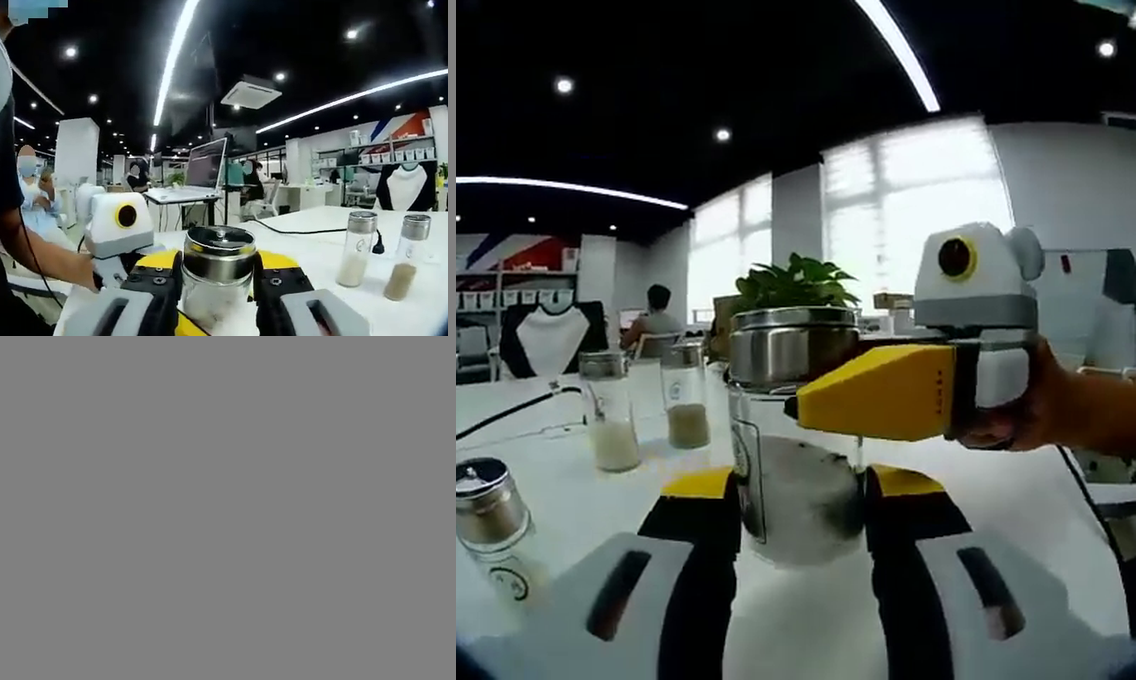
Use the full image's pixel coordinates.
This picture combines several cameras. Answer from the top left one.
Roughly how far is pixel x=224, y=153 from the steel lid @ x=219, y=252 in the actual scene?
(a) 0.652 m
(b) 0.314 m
a
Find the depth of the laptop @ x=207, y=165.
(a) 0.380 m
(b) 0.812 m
b
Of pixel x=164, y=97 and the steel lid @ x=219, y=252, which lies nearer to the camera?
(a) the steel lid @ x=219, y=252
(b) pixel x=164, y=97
a
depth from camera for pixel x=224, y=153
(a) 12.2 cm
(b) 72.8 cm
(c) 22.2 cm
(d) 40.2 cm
b
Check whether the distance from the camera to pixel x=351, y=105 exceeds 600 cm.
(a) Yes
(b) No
b
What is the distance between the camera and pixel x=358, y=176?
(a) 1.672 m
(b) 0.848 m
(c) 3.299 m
c
